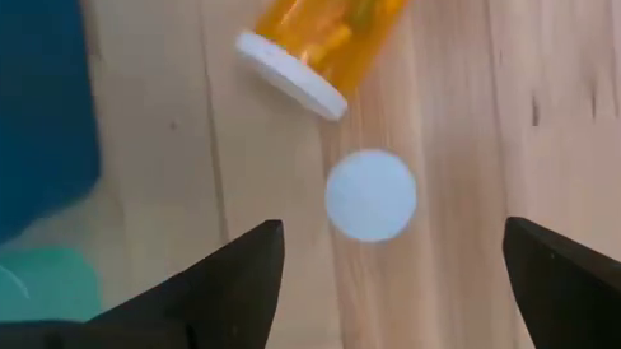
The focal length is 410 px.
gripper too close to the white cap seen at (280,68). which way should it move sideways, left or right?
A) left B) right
B)
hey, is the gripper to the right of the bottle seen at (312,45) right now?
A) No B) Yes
B)
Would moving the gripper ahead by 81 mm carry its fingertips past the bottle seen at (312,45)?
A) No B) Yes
B)
